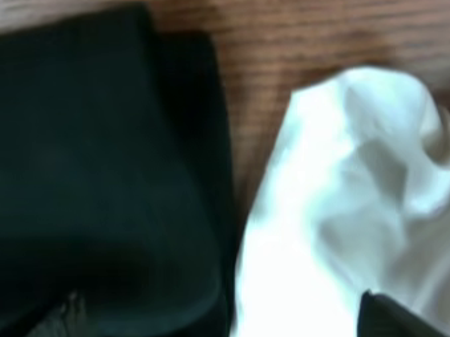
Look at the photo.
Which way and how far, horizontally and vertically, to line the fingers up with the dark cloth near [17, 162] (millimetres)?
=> left: 61mm, then up: 16mm
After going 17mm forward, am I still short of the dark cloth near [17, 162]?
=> yep
